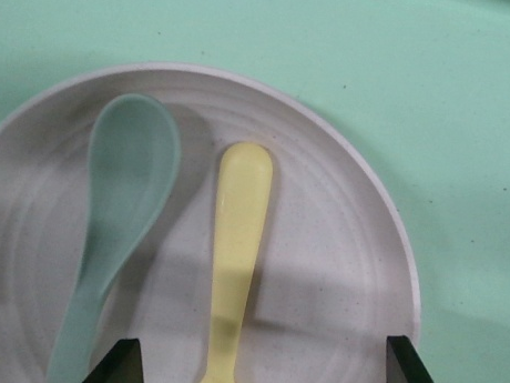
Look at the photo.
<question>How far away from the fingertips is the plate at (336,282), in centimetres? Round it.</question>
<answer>4 centimetres in a straight line.</answer>
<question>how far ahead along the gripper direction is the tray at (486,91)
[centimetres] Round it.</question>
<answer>2 centimetres.</answer>
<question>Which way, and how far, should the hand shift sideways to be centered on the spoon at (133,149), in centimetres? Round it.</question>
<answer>Around 5 centimetres left.</answer>
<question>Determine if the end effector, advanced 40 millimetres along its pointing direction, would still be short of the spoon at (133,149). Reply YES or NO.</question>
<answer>NO</answer>
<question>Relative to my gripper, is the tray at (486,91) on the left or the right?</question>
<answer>Right, as far as I can tell.</answer>
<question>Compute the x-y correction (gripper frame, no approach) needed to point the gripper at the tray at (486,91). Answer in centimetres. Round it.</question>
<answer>Go 9 centimetres right and 10 centimetres up.</answer>
